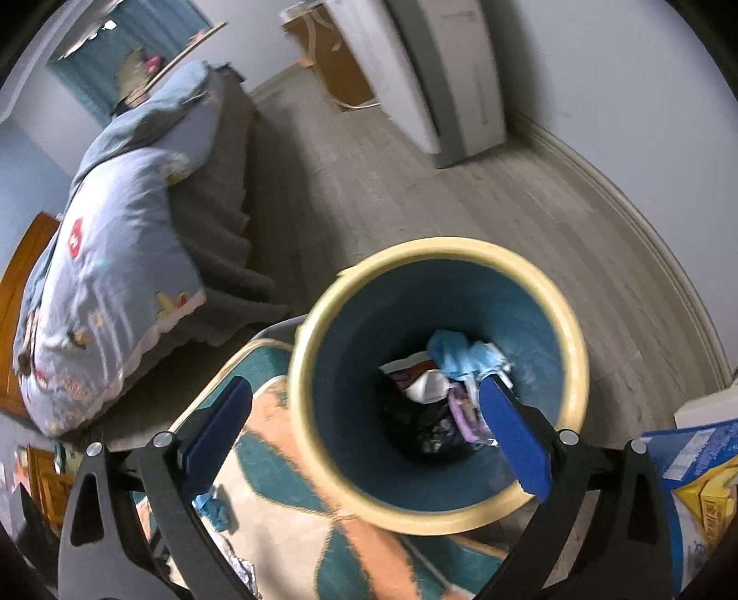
Operator: What is the depth value of the trash bin near x=438, y=383? Give it in inches. Tell me briefly.
Robot: Looks like 13.9 inches.
Operator: Find the real distance, not the image one, between the trash bin near x=438, y=383 and the grey bed skirt near x=217, y=240. Give it in inches. Tell me briefly.
Robot: Straight line: 19.5 inches.
Operator: Could you check if the grey plank floor near x=461, y=203 is closer to the camera than 40 inches? Yes or no?
Robot: yes
Operator: In this picture, how far from the camera is the surface at x=265, y=334? Give it in inches. Tell me briefly.
Robot: 14.0 inches or so.
Operator: What's the range from the camera to the surface at x=380, y=192? Give it in inches. Tell me briefly.
Robot: 27.8 inches from the camera.
Operator: Checking: how far is the grey plank floor near x=461, y=203 from the blue mask near x=461, y=356? Give it in inches. Tell me briefly.
Robot: About 14.8 inches.
Operator: Farther one, the grey bed skirt near x=217, y=240 or the blue mask near x=461, y=356? Tell me briefly.
Robot: the grey bed skirt
Operator: Next: the surface at x=542, y=236 or the surface at x=302, y=332, which is closer to the camera? Answer in a sentence.
Robot: The surface at x=302, y=332 is nearer the lens.
